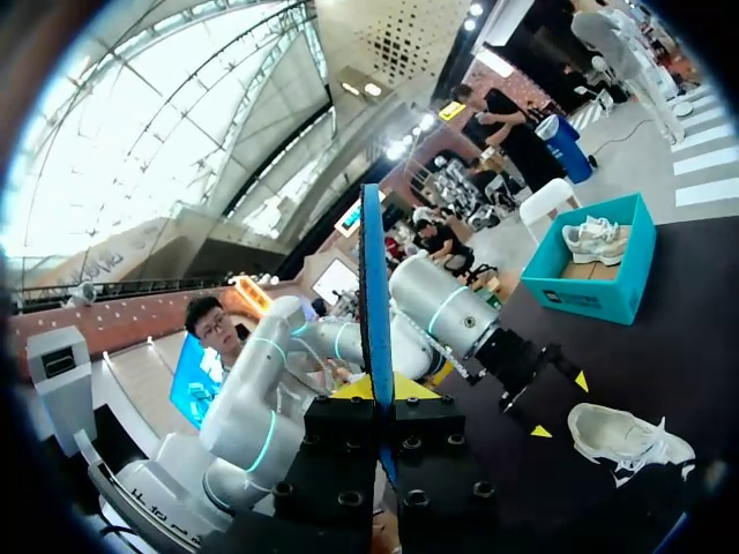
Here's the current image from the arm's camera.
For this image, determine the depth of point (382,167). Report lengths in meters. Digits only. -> 6.76
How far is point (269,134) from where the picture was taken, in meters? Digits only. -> 4.28
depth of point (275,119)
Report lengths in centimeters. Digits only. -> 407
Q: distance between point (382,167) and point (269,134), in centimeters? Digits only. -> 354
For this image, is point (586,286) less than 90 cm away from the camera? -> yes
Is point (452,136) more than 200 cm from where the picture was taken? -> yes
